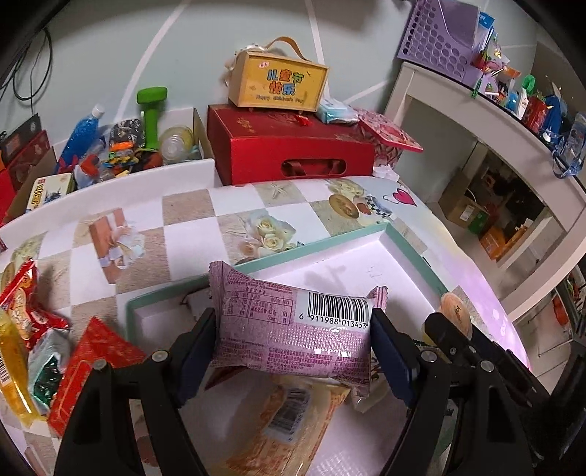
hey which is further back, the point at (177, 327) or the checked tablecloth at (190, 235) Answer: checked tablecloth at (190, 235)
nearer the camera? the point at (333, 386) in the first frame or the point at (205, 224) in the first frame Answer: point at (333, 386) in the first frame
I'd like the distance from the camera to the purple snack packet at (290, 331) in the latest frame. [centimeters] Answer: 9.8
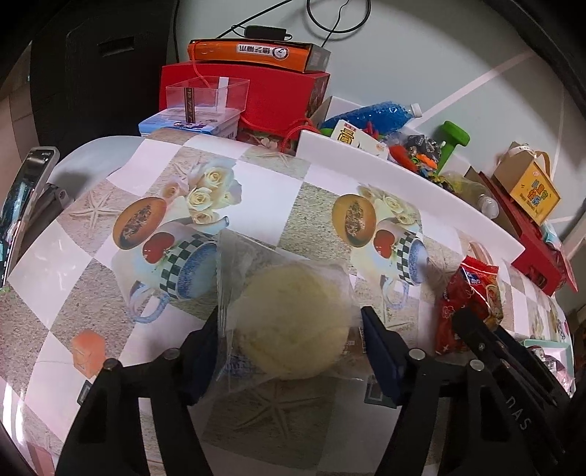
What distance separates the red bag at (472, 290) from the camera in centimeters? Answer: 11.2
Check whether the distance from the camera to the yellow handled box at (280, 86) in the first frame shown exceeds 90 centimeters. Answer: no
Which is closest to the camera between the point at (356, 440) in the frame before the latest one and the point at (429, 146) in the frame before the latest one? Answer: point at (356, 440) in the frame before the latest one
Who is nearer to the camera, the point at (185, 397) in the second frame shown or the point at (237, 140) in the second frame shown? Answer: point at (185, 397) in the second frame shown
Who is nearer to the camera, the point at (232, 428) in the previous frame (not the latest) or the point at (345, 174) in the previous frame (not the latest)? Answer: point at (232, 428) in the previous frame (not the latest)
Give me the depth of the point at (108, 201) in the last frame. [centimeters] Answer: 14.5
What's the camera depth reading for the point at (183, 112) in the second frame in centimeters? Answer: 25.2
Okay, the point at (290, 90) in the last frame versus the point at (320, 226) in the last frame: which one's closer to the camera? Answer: point at (320, 226) in the last frame
